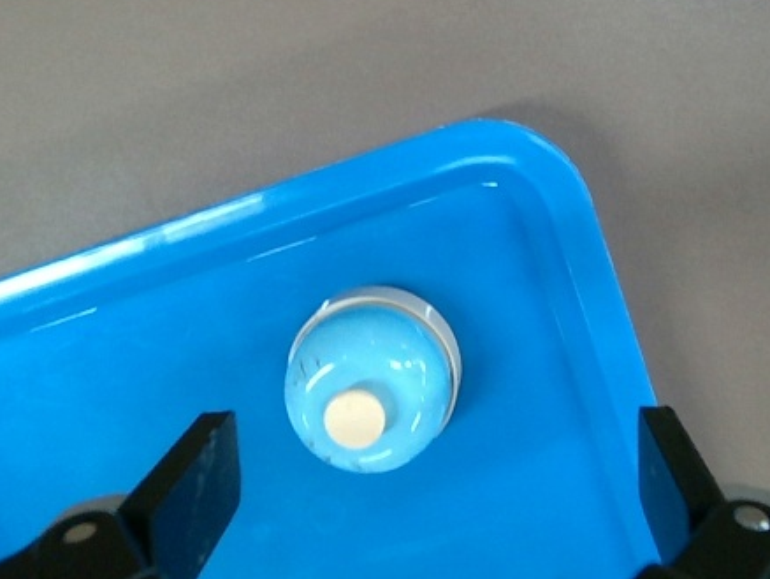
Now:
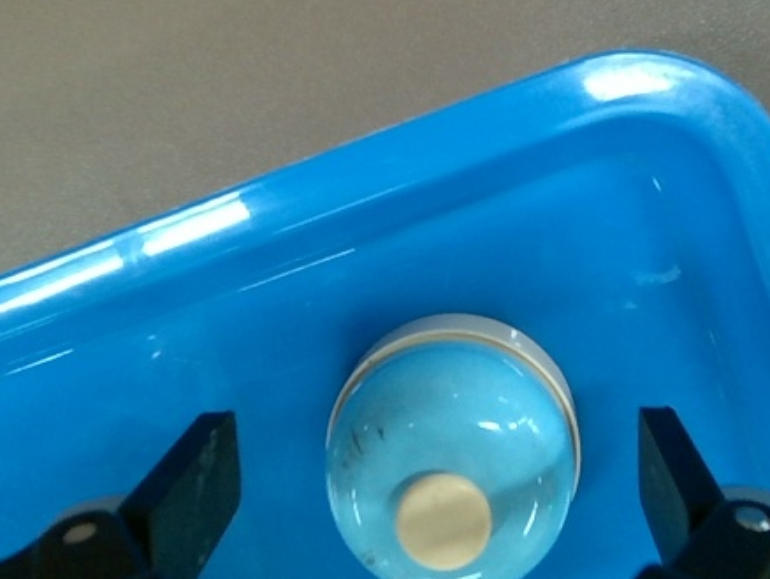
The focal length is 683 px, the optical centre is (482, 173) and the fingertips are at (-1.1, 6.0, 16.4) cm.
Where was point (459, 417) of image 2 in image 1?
[372, 356]
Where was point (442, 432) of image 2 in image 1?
[360, 365]
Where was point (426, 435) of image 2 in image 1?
[349, 367]
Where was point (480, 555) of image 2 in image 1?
[378, 441]
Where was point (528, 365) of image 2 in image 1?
[423, 324]
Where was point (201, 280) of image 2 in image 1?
[204, 259]
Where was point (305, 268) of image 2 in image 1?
[280, 249]
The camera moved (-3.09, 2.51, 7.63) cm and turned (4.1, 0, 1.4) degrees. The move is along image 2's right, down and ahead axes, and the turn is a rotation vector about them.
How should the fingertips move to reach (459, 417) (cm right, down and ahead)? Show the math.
Same point in image 1: (372, 356)
Lens distortion: small
With the camera's turn undone = (372, 356) rotated by (-4.1, 0, -1.4) degrees = (375, 412)
Disparity in x = 375 - 459 = -84 px
Pixels from centre = 375 - 482 = -107 px
Depth = (focal length × move right - pixels from centre × move ahead) / disparity = (683 × (-3.09) - (-107) × 7.63) / (-84) = (-2110.47 - (-816.41)) / (-84) = -1294.06 / (-84) = 15.4 cm
Right of the camera = (x - centre x) × depth / focal length = (459 - 482) × 15.4 / 683 = -0.5 cm
Down from the camera = (y - centre y) × depth / focal length = (417 - 173) × 15.4 / 683 = 5.5 cm
From the fingertips = (right, down, depth) - fingertips = (-0.5, 5.5, 15.4) - (-1.1, 6.0, 16.4) = (0.6, -0.5, -1.0) cm
Between the fingers? yes
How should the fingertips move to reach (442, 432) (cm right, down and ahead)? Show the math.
Same point in image 1: (360, 365)
Lens distortion: small
With the camera's turn undone = (360, 365) rotated by (-4.1, 0, -1.4) degrees = (363, 422)
Disparity in x = 363 - 442 = -79 px
Pixels from centre = 363 - 482 = -119 px
Depth = (focal length × move right - pixels from centre × move ahead) / disparity = (683 × (-3.09) - (-119) × 7.63) / (-79) = (-2110.47 - (-907.97)) / (-79) = -1202.5 / (-79) = 15.2 cm
Right of the camera = (x - centre x) × depth / focal length = (442 - 482) × 15.2 / 683 = -0.9 cm
Down from the camera = (y - centre y) × depth / focal length = (432 - 173) × 15.2 / 683 = 5.8 cm
From the fingertips = (right, down, depth) - fingertips = (-0.9, 5.8, 15.2) - (-1.1, 6.0, 16.4) = (0.2, -0.2, -1.2) cm
Between the fingers? yes
